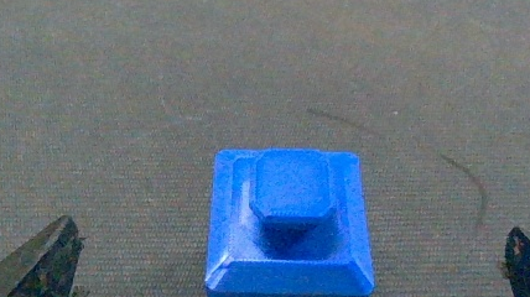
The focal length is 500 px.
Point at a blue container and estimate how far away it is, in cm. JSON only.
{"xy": [290, 272], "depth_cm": 12.8}
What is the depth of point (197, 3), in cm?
32.3
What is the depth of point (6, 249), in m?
0.213
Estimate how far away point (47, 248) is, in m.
0.088
